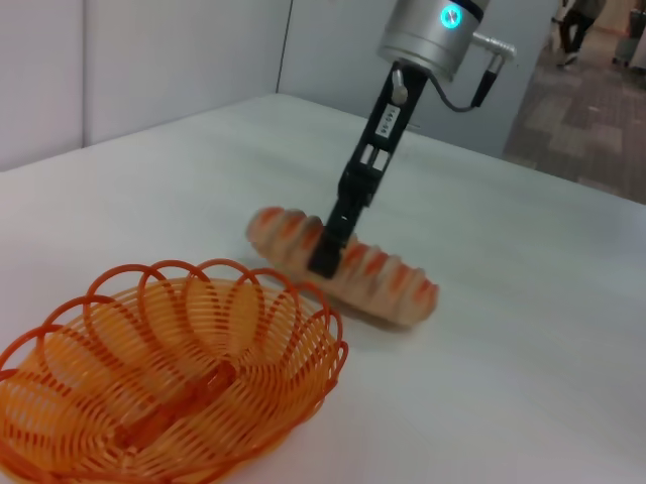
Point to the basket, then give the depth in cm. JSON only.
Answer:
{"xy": [173, 378], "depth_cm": 33.0}

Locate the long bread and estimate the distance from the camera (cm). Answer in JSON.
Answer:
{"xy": [342, 266], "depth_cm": 40.7}

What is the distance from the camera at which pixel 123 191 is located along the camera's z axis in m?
0.535

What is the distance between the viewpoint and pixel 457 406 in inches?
14.61

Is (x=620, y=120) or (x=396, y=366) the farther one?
(x=620, y=120)

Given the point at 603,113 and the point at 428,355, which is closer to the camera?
the point at 428,355

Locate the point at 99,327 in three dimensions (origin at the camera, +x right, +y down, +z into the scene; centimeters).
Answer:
(-11.6, 4.4, 33.3)

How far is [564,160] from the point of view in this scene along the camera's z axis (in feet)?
7.615

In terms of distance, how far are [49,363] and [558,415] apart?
29.3 cm

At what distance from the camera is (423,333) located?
43.0 centimetres

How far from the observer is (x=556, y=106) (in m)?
3.158

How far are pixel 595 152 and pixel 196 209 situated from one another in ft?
7.718

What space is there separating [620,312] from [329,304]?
0.822 ft

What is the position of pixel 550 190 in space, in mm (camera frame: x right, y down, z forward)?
(285, -67, 754)

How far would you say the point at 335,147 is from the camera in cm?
74.7

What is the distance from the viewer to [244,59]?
812mm

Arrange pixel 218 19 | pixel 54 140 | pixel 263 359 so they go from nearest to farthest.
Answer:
pixel 263 359 → pixel 54 140 → pixel 218 19

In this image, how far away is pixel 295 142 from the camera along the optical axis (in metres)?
0.738

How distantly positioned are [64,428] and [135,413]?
3.3 centimetres
